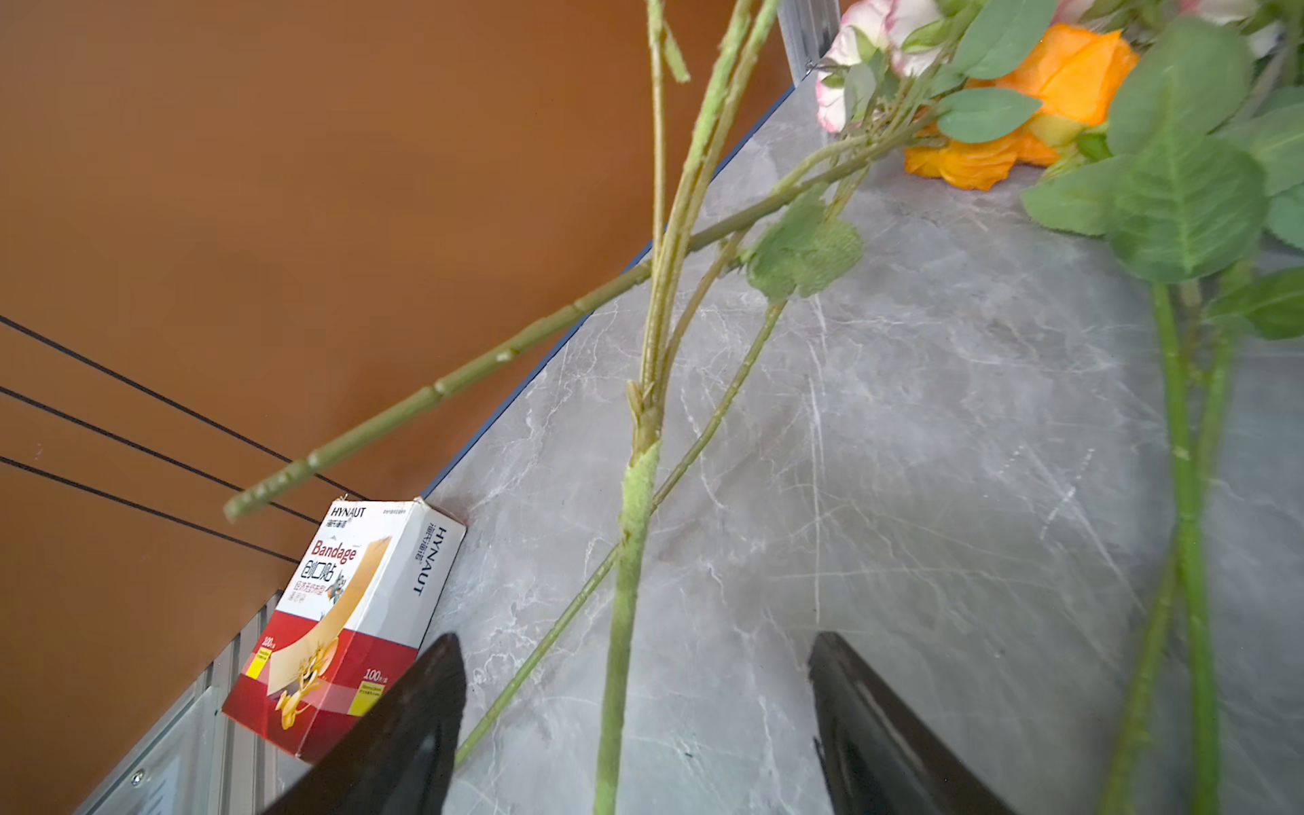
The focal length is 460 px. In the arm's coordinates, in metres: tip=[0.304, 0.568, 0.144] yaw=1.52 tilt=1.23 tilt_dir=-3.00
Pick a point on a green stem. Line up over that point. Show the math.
Green stem: at (1175, 377)
Going straight down, the gripper lands at: (786, 729)
Error right in the picture ≈ 0.171 m
Error up in the picture ≈ 0.094 m
Picture right, in the arm's axes = (cos(yaw), sin(yaw)) = (cos(1.52), sin(1.52)) = (0.051, 0.999)
Picture up, in the arm's axes = (-sin(yaw), cos(yaw)) = (-0.999, 0.051)
Move = error right * picture right + error up * picture up = 0.171 * (0.051, 0.999) + 0.094 * (-0.999, 0.051) = (-0.085, 0.176) m
Goal = tip + move = (0.304, 0.568) + (-0.085, 0.176) = (0.219, 0.744) m
Length of the move = sqrt((-0.085)^2 + 0.176^2) = 0.195 m
Lined up already (within 0.02 m)? 0.195 >= 0.02, so no
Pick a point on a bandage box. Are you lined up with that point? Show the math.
Bandage box: at (350, 618)
Going straight down, the gripper lands at: (786, 729)
Error right in the picture ≈ -0.232 m
Error up in the picture ≈ 0.061 m
Picture right, in the arm's axes = (cos(yaw), sin(yaw)) = (cos(1.52), sin(1.52)) = (0.051, 0.999)
Picture up, in the arm's axes = (-sin(yaw), cos(yaw)) = (-0.999, 0.051)
Move = error right * picture right + error up * picture up = -0.232 * (0.051, 0.999) + 0.061 * (-0.999, 0.051) = (-0.073, -0.229) m
Goal = tip + move = (0.304, 0.568) + (-0.073, -0.229) = (0.231, 0.339) m
Length of the move = sqrt((-0.073)^2 + (-0.229)^2) = 0.240 m
Lined up (within 0.02 m)? 0.240 >= 0.02, so no
